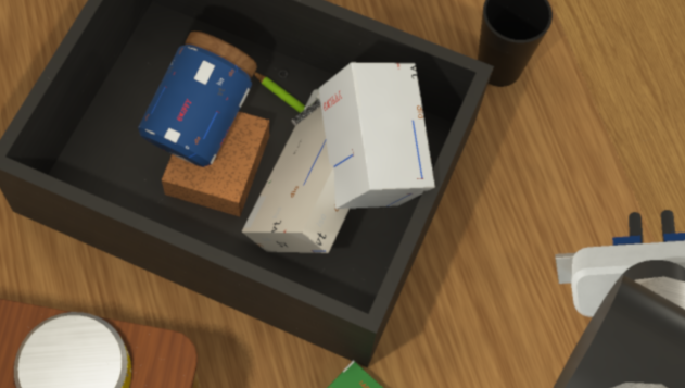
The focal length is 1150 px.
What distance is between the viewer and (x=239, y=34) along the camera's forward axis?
4.180 feet

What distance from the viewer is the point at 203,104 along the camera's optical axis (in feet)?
3.62

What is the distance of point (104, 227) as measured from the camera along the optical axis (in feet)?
3.60

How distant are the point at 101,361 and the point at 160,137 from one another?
295 millimetres

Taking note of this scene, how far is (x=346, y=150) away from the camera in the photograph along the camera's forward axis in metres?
1.08

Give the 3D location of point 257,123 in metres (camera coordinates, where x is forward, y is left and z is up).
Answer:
(1.194, 0.088, 0.073)

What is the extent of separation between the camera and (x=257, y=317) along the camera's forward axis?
3.765 feet

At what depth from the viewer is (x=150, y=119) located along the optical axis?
111.0cm

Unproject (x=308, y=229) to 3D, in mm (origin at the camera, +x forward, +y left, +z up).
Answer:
(1089, 32, -34)

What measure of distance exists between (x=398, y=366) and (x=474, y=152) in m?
0.25

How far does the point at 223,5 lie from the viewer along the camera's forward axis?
48.58 inches

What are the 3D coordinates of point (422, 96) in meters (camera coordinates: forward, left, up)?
(1.225, -0.085, 0.104)

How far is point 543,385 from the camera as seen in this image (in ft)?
3.74

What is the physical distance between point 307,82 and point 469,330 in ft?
1.06

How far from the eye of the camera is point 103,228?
110.3 centimetres

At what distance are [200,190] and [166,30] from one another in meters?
0.22
